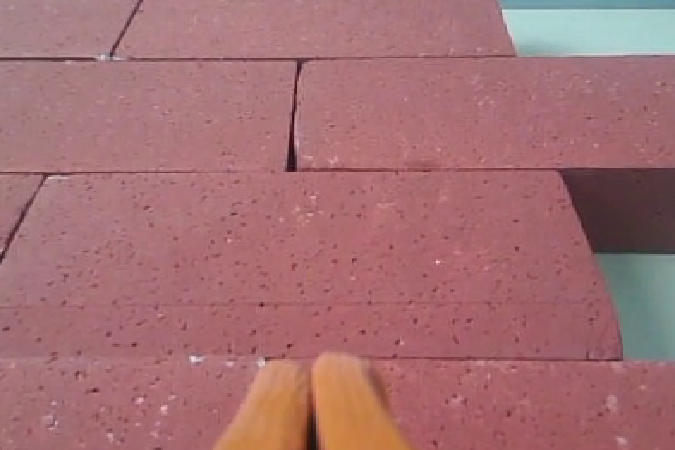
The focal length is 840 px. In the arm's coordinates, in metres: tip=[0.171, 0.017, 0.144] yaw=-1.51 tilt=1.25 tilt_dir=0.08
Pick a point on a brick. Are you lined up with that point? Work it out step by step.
Brick: pixel (674, 164)
Spot straight below the gripper: below the image
Offset right in the image ≈ 0.160 m
Offset up in the image ≈ 0.239 m
Image right, in the arm's axes = (cos(yaw), sin(yaw)) = (cos(-1.51), sin(-1.51)) = (0.061, -0.998)
Image up, in the arm's axes = (-sin(yaw), cos(yaw)) = (0.998, 0.061)
Move = offset right × image right + offset up × image up = 0.160 × (0.061, -0.998) + 0.239 × (0.998, 0.061) = (0.248, -0.145) m
New position = tip + move = (0.171, 0.017) + (0.248, -0.145) = (0.419, -0.128) m
Length of the move = √(0.248² + (-0.145)²) = 0.287 m
Lined up (within 0.02 m)? 0.287 ≥ 0.02, so no
